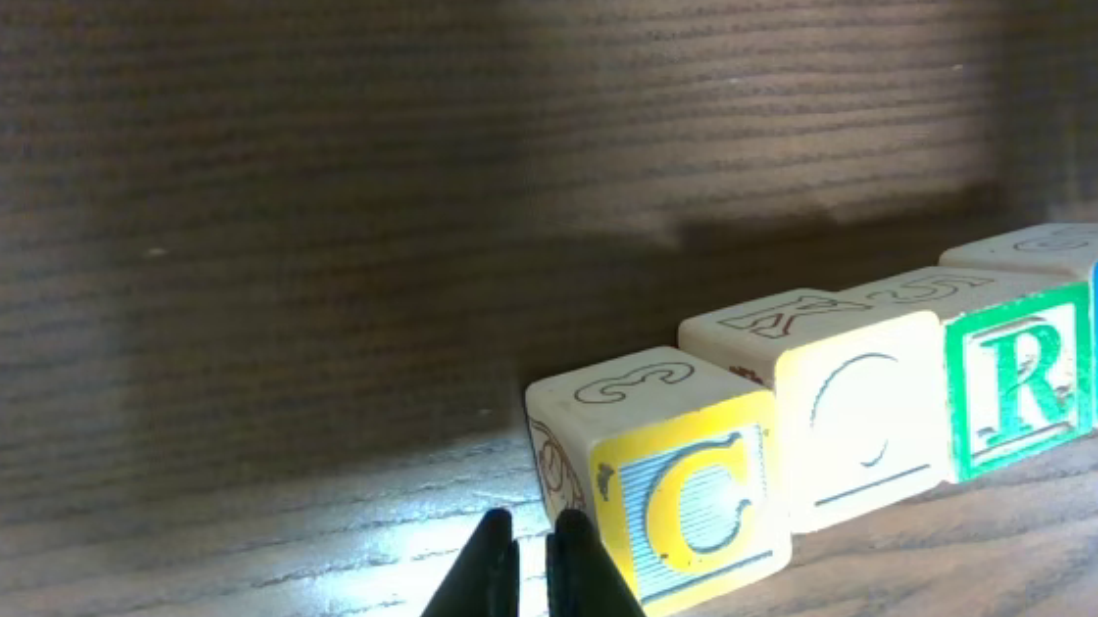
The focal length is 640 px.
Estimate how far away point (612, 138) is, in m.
0.112
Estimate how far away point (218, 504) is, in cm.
10.5
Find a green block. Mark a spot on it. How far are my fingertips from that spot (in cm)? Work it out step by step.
Where the fingertips would meet: pixel (521, 547), depth ≈ 9.5 cm
Green block: pixel (1018, 343), depth ≈ 10.1 cm
Forward = object depth - fingertip depth = 10.1 - 9.5 = 0.6 cm
Right of the fingertips ≈ 8.0 cm
Down from the fingertips ≈ -3.0 cm
Straight-line distance = sqrt(forward^2 + right^2 + down^2) = sqrt(0.6^2 + 8.0^2 + (-3.0)^2) = 8.6 cm
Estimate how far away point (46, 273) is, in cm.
9.4
